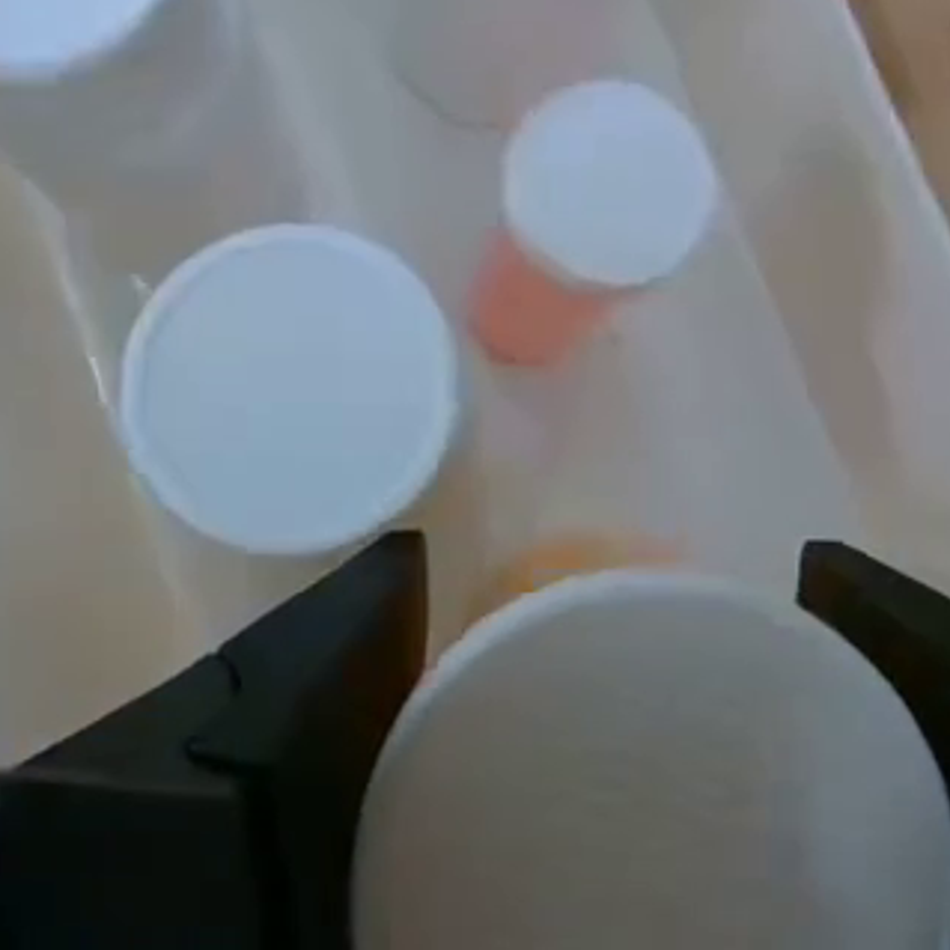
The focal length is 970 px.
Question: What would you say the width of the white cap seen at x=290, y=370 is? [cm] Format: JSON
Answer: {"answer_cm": 3.4}

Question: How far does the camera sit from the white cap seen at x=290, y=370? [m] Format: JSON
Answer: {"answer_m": 0.102}

